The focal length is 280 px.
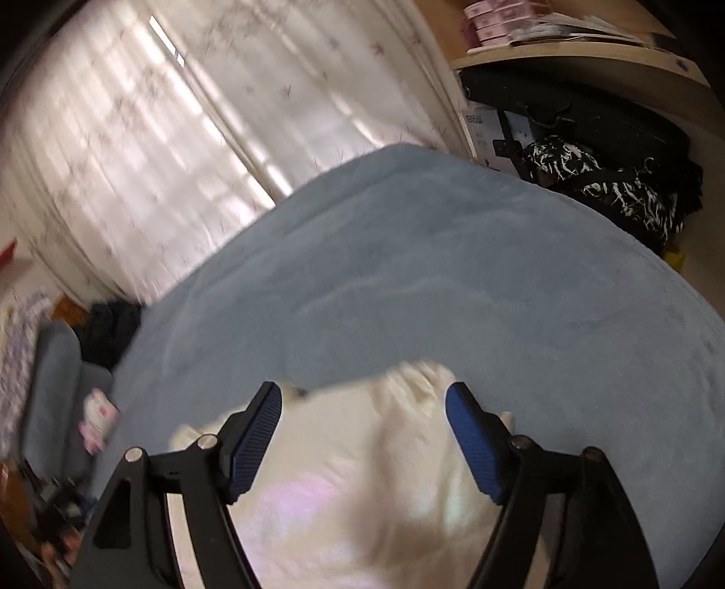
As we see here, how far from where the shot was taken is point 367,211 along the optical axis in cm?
59.7

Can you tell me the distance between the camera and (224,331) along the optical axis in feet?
1.81

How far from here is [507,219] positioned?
0.37 metres

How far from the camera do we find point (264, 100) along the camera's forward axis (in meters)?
0.80

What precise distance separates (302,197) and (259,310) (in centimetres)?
56.6

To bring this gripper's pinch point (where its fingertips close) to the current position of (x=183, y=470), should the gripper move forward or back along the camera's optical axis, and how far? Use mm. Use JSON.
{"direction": "back", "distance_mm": 72}

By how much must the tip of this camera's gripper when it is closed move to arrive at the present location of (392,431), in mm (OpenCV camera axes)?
(22, 60, 83)

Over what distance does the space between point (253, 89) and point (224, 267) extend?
0.72m

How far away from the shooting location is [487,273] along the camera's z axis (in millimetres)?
323

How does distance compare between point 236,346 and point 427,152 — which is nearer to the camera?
point 236,346

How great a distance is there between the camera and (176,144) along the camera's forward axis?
818mm

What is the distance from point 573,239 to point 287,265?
55.0cm

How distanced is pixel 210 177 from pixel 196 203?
0.447 ft

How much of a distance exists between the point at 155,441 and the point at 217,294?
436mm

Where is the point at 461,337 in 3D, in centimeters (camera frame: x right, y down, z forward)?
(10.4, 2.6, 28.4)

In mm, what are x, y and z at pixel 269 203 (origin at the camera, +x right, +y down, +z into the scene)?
(-420, -492, 1128)

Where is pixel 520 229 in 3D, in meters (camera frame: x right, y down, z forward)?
(0.226, -0.121, 0.344)

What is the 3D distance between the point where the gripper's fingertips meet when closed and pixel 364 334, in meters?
0.23

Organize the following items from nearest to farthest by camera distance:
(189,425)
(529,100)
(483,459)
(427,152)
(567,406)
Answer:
(483,459) → (567,406) → (189,425) → (529,100) → (427,152)

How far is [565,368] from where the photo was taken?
202 millimetres

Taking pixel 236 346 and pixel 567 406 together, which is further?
pixel 236 346

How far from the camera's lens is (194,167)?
916mm

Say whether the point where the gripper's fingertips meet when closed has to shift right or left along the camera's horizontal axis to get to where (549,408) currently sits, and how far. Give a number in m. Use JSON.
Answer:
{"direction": "right", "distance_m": 0.157}

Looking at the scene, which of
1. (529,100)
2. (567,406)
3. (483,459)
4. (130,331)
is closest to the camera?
(483,459)

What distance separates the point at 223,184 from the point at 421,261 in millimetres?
1043

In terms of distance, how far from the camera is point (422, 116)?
2.702 ft

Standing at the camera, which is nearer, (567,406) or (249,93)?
(567,406)
